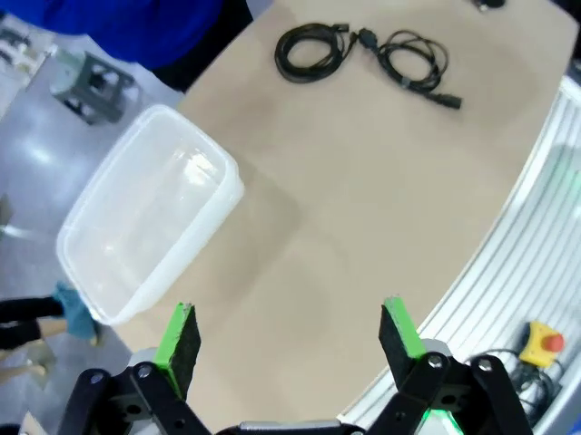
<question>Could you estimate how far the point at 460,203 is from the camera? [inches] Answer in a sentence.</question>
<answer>From where the picture was taken, the point at 460,203 is about 18.7 inches away.</answer>
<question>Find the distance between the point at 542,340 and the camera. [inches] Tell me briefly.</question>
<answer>The point at 542,340 is at a depth of 18.9 inches.</answer>
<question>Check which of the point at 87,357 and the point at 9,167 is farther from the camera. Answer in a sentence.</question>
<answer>In terms of distance to the camera, between the point at 87,357 and the point at 9,167 the larger belongs to the point at 9,167.</answer>
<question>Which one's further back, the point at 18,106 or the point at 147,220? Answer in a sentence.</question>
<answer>Between the point at 18,106 and the point at 147,220, the greater distance from the camera belongs to the point at 18,106.</answer>
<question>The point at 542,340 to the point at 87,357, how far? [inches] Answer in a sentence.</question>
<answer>Taking depth into account, the point at 542,340 and the point at 87,357 are 82.4 inches apart.</answer>
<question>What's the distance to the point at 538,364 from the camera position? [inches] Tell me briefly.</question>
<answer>The point at 538,364 sits 18.9 inches from the camera.</answer>
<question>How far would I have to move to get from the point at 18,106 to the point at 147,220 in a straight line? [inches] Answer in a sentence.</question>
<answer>Taking depth into account, the point at 18,106 and the point at 147,220 are 113.0 inches apart.</answer>
